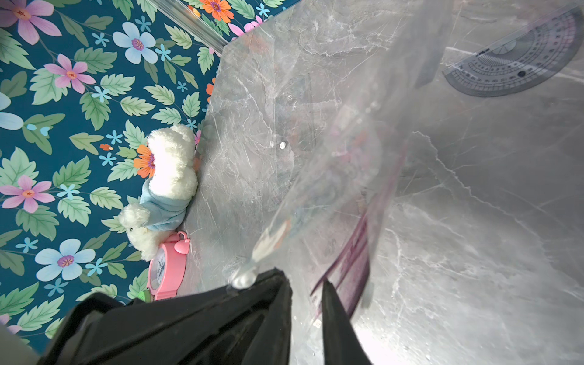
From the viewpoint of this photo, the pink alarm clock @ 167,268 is 45.5 centimetres away.
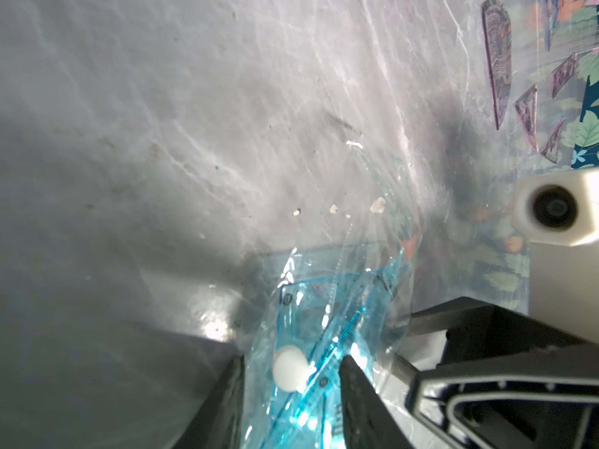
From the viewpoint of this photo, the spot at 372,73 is 12.7 centimetres away.
